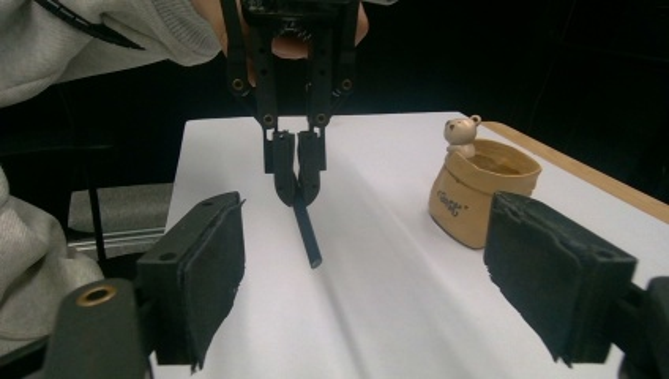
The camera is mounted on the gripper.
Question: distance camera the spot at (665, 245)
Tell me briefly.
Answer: About 33.4 centimeters.

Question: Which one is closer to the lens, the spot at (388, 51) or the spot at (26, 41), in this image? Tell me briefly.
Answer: The spot at (26, 41) sits closer.

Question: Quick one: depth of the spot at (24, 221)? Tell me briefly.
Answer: That's 26.7 centimeters.

